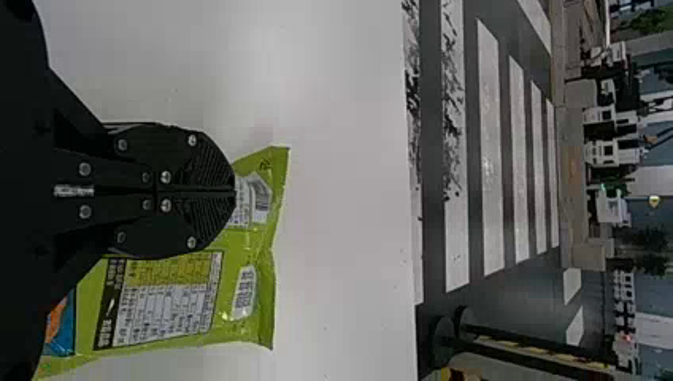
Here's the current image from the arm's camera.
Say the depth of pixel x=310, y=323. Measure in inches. Roughly 15.3 inches.
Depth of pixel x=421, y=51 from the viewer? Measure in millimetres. It's about 2205 millimetres away.
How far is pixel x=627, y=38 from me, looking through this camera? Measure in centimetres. Estimated at 1087.3 centimetres.
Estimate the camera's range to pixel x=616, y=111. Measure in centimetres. I'd estimate 783.8 centimetres.
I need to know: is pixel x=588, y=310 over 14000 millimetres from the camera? No.
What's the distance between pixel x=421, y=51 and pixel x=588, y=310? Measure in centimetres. I get 802.2 centimetres.
